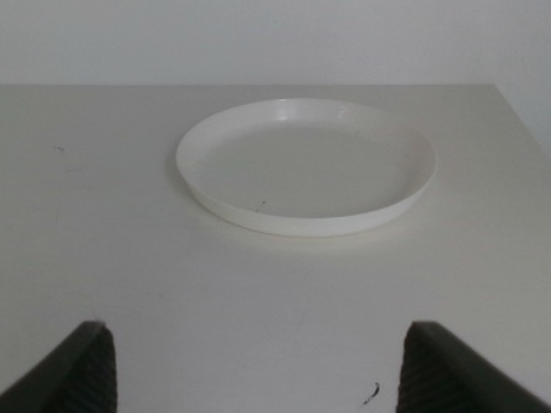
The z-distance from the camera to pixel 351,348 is 0.331 metres.
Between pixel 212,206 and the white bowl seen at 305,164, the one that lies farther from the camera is the white bowl seen at 305,164.
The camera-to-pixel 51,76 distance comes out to 0.627 metres.
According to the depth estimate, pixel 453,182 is 0.474 metres from the camera.
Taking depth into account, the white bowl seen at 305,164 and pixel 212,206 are 0.096 metres apart.
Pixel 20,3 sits 0.586 metres from the camera.
